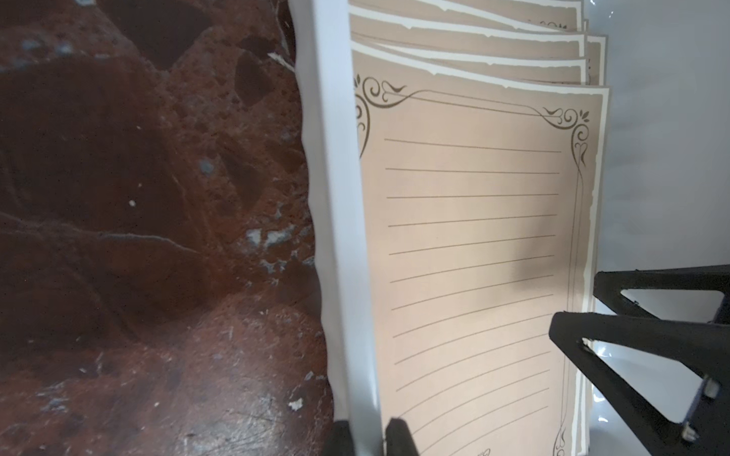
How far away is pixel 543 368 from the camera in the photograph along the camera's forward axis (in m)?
0.212

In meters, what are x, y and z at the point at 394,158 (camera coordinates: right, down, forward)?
(0.014, -0.029, 0.156)

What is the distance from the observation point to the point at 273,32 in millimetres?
139

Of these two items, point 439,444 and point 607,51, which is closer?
point 439,444

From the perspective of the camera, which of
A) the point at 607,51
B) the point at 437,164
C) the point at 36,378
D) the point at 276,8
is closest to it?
the point at 36,378

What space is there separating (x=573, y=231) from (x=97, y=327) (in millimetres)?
248

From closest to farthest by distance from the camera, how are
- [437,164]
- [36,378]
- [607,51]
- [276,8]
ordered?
1. [36,378]
2. [276,8]
3. [437,164]
4. [607,51]

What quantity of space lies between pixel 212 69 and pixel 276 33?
0.029 meters

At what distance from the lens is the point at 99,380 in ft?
0.384

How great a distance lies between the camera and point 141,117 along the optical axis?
0.394 ft

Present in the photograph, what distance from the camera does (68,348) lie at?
0.113m

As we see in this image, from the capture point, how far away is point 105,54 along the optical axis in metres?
0.115

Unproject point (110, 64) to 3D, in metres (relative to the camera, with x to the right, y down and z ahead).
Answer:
(-0.084, -0.050, 0.116)

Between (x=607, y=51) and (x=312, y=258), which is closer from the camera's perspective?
(x=312, y=258)

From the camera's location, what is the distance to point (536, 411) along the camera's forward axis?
211 millimetres

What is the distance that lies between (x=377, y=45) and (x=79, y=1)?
0.104 m

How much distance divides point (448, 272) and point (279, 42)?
0.404 ft

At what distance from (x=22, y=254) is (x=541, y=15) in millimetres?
247

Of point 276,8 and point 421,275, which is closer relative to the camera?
point 276,8

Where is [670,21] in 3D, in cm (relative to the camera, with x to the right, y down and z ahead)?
(16.8, -10.6, 18.9)

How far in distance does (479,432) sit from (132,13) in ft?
0.786

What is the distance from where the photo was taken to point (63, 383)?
4.43 inches

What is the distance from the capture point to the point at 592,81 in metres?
0.213
